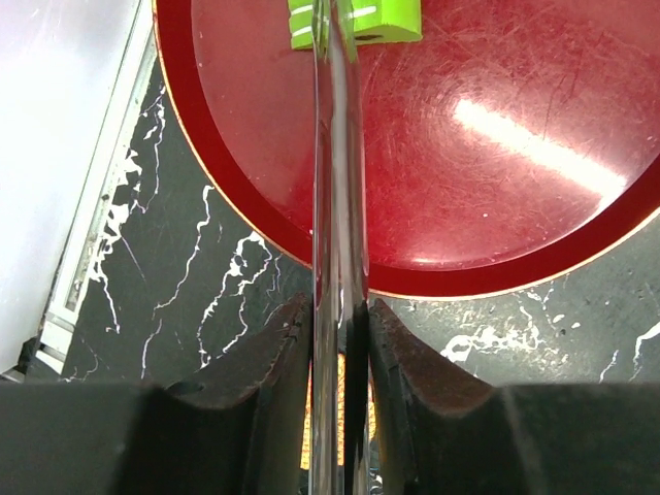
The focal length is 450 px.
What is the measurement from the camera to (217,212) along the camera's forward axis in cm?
29.1

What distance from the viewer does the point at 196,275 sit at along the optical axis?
30.5 centimetres

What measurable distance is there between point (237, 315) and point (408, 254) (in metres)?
0.124

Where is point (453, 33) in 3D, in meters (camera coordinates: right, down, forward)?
(0.067, -0.116, 0.239)

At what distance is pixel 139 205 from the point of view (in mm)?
299

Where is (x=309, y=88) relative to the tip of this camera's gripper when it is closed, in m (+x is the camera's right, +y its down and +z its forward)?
(-0.014, -0.111, 0.110)

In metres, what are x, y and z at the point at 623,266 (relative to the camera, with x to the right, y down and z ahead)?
(0.174, 0.011, 0.256)

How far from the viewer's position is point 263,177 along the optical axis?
0.276 meters

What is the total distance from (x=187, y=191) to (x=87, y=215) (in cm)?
8.0

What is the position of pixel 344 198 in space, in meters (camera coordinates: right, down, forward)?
(0.005, -0.015, 0.134)

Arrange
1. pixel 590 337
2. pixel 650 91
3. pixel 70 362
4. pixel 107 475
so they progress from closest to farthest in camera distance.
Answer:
1. pixel 107 475
2. pixel 650 91
3. pixel 590 337
4. pixel 70 362

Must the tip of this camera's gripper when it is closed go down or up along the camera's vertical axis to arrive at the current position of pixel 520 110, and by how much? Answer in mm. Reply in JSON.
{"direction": "up", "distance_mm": 94}

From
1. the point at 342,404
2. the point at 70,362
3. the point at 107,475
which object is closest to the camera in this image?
the point at 107,475

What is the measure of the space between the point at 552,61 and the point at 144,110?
24.0 centimetres

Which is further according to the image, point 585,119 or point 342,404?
point 585,119

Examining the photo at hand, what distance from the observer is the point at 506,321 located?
276mm

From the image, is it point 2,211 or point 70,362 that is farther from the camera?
point 70,362

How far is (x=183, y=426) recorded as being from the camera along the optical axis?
43 mm

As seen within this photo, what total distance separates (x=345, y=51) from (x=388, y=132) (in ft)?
0.383

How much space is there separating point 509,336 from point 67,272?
32.0 centimetres

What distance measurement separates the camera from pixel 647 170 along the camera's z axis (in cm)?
23.5

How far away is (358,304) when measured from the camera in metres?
0.130

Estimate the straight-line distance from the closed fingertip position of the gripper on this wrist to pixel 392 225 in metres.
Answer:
0.130

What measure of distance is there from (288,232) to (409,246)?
0.074m

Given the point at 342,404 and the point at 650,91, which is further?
the point at 650,91

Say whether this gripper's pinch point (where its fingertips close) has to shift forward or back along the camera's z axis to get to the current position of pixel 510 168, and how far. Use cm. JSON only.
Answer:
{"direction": "forward", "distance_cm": 10.1}

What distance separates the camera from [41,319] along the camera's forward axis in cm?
37.0
